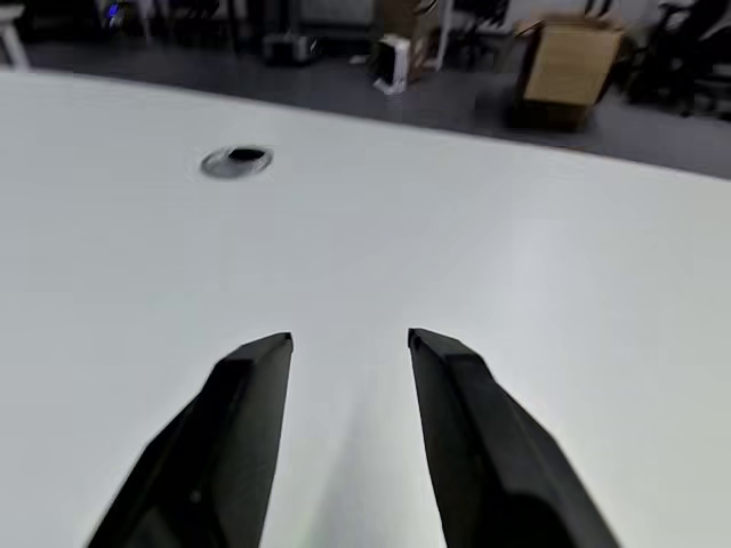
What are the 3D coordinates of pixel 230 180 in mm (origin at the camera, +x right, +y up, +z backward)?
(-116, 105, -306)

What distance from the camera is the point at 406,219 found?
0.903 feet

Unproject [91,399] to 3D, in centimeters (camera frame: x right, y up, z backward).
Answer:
(-13.4, -4.9, -17.2)

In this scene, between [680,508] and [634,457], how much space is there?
0.080 feet

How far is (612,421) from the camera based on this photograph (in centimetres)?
17.1

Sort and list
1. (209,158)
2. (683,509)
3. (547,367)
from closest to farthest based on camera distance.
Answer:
(683,509) → (547,367) → (209,158)

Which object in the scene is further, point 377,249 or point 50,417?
point 377,249

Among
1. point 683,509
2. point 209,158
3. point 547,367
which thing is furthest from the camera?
point 209,158

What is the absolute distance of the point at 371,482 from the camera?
147mm

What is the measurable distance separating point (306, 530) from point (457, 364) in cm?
10.7

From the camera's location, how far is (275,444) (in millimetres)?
90

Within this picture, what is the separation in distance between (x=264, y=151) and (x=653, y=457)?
369 millimetres

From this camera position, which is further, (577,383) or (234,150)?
(234,150)

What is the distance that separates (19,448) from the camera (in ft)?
0.510

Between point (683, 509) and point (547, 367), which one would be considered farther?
point (547, 367)

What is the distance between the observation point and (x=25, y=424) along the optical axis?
16.3 centimetres

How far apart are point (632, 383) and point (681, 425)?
0.089 feet

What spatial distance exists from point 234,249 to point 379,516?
0.189m

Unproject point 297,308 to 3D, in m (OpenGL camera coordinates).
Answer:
(-0.040, -0.005, -0.213)

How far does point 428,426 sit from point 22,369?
0.218 meters

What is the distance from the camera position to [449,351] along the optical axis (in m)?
0.078

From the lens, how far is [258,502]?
0.074m

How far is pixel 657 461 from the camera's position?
0.158 meters
